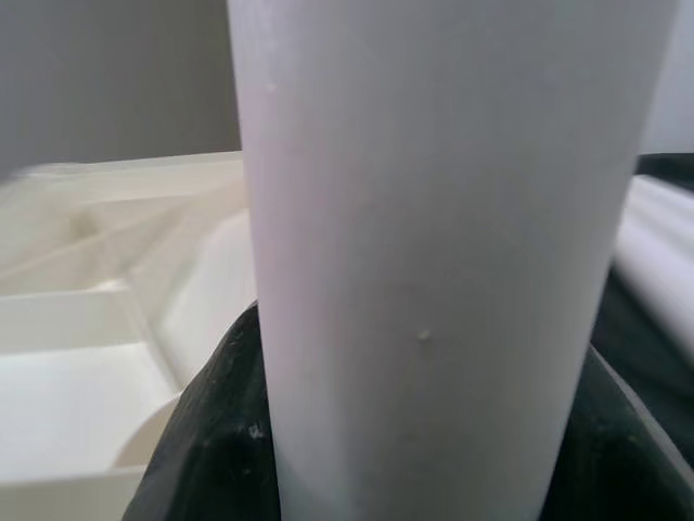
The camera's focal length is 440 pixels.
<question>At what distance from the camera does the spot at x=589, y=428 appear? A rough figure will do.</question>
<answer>6cm</answer>
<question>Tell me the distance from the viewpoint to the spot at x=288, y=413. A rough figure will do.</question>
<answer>6cm</answer>
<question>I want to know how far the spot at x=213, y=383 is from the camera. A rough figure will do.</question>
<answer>6cm</answer>
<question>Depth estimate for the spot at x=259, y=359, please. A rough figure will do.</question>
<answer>6cm</answer>
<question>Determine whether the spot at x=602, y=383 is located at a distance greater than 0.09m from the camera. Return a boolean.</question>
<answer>False</answer>
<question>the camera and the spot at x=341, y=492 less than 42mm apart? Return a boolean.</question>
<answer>False</answer>
